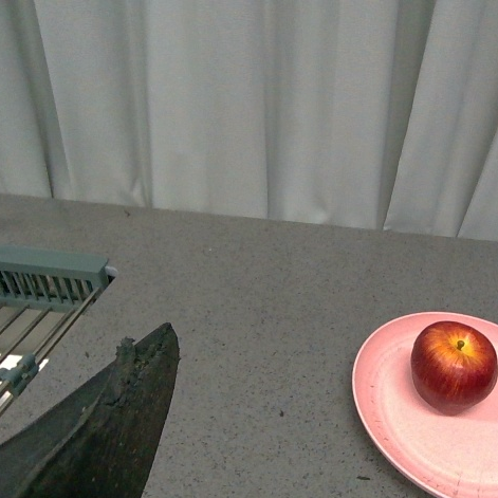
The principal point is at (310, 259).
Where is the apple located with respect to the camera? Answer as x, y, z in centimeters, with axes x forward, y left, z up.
(37.4, -12.9, -9.4)
